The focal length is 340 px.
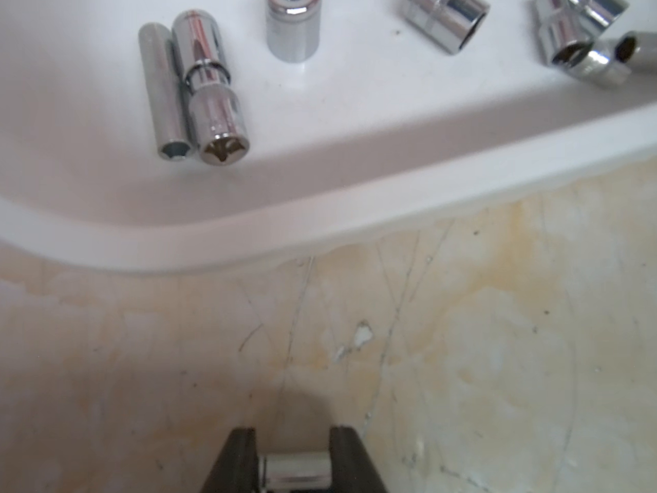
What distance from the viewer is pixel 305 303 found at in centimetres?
11.1

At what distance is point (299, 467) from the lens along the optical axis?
8.9 cm

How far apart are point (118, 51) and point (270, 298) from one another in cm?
10.3

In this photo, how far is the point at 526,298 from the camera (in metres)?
0.121

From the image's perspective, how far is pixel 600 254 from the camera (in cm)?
12.8

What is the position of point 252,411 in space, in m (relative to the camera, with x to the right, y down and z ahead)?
(-0.023, 0.046, 0.101)

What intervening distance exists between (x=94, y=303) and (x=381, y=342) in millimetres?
92

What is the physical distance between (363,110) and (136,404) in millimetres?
119

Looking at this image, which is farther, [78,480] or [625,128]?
[78,480]

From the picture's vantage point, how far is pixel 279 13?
11.5cm

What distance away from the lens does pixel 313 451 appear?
10.0 cm

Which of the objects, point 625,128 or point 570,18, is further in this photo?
point 570,18

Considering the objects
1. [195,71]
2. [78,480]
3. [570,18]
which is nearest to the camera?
[78,480]

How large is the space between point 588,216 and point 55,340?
0.181 meters

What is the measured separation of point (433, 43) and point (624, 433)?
13.7cm

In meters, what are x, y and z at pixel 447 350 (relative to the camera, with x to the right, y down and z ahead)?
(0.036, 0.031, 0.113)

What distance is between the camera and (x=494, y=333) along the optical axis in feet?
0.381

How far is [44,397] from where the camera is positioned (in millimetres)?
94

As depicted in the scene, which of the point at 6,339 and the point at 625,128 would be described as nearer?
the point at 625,128

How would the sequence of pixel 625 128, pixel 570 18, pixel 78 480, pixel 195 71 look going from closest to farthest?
pixel 625 128 < pixel 78 480 < pixel 195 71 < pixel 570 18

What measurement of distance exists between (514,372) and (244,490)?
0.086 metres

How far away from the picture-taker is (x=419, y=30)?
0.142 metres

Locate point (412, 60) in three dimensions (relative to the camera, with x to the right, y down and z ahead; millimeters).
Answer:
(31, -66, 137)
